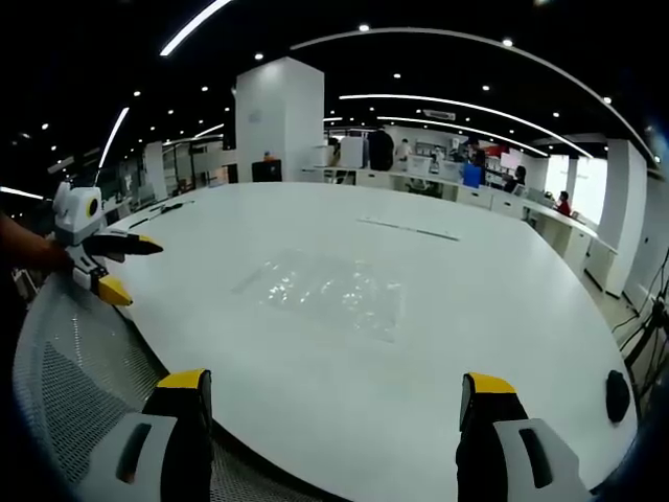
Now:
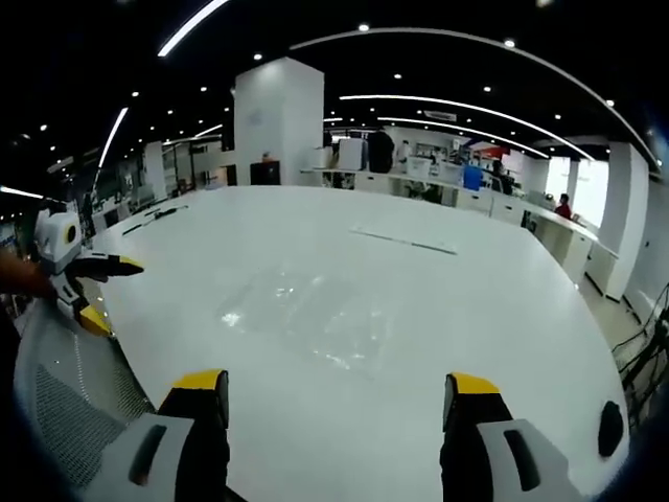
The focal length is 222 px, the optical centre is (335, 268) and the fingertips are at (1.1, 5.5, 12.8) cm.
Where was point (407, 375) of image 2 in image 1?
[421, 344]
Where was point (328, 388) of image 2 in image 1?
[347, 356]
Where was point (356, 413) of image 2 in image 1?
[377, 378]
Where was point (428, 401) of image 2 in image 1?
[443, 374]
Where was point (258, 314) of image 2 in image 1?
[272, 293]
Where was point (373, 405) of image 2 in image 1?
[392, 370]
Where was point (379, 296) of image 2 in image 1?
[391, 274]
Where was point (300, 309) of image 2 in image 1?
[314, 286]
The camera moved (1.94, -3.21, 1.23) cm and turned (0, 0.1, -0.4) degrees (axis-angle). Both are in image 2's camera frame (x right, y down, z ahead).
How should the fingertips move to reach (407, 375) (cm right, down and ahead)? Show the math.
In image 1: (421, 344)
Lens distortion: too large to triangulate
Estimated depth ≈ 21.5 cm
Right of the camera ≈ 7.9 cm
Down from the camera ≈ 11.8 cm
Offset = (right, down, depth) − fingertips = (7.9, 11.8, 21.5) − (1.1, 5.5, 12.8) = (6.8, 6.3, 8.7) cm
Between the fingers? no
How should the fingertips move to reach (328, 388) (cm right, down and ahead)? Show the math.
In image 1: (347, 356)
Lens distortion: too large to triangulate
Estimated depth ≈ 20.5 cm
Right of the camera ≈ -0.7 cm
Down from the camera ≈ 12.3 cm
Offset = (right, down, depth) − fingertips = (-0.7, 12.3, 20.5) − (1.1, 5.5, 12.8) = (-1.8, 6.8, 7.7) cm
Between the fingers? no
